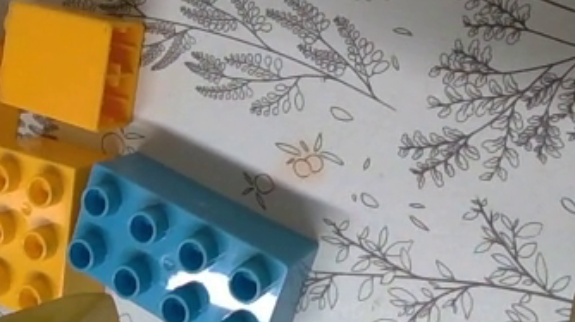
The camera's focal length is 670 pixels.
> What gripper opening do I need for the blue lego in cm? Roughly is fine.
3 cm
> The blue lego — depth in cm? Roughly is fine.
17 cm
> how long is the blue lego actually, not in the image
(Unit: cm) Roughly is fine.
6 cm
